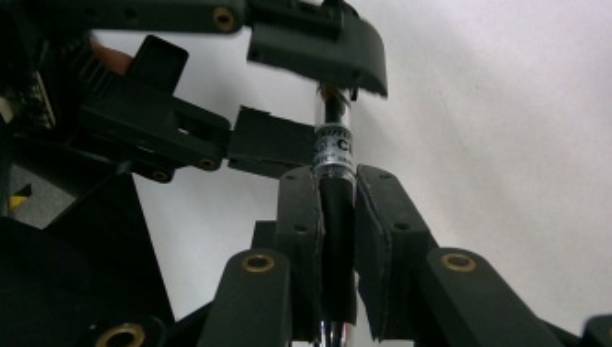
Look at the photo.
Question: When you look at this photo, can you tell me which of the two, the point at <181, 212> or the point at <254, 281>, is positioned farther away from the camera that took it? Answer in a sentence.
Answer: Of the point at <181, 212> and the point at <254, 281>, the one with the larger depth is the point at <181, 212>.

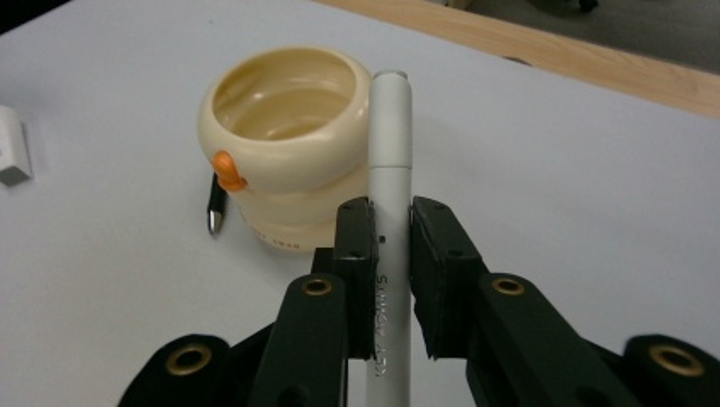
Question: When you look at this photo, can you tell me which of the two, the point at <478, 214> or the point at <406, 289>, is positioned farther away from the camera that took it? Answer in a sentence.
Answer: Of the point at <478, 214> and the point at <406, 289>, the one with the larger depth is the point at <478, 214>.

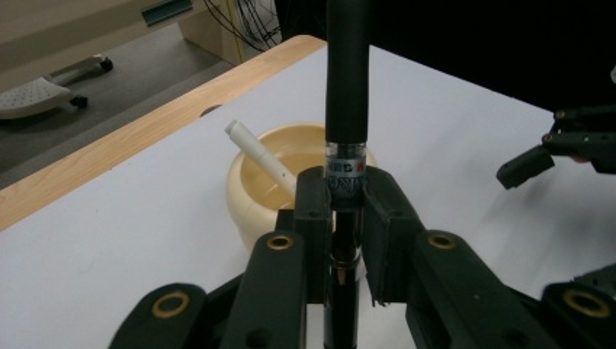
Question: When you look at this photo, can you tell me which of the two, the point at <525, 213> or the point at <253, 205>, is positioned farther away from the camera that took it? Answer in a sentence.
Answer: Of the point at <525, 213> and the point at <253, 205>, the one with the larger depth is the point at <525, 213>.

